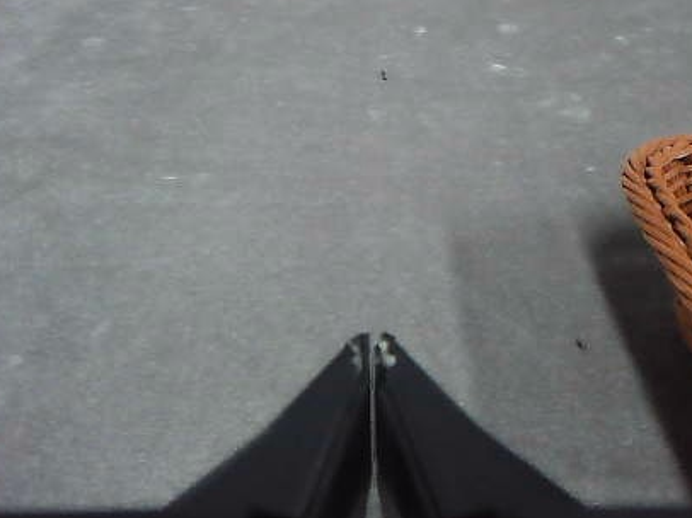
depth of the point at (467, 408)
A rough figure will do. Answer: ~28 cm
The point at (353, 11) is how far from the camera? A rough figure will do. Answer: ~60 cm
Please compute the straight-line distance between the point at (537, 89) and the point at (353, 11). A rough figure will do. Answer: ~19 cm
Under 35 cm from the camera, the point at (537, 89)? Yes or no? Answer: no
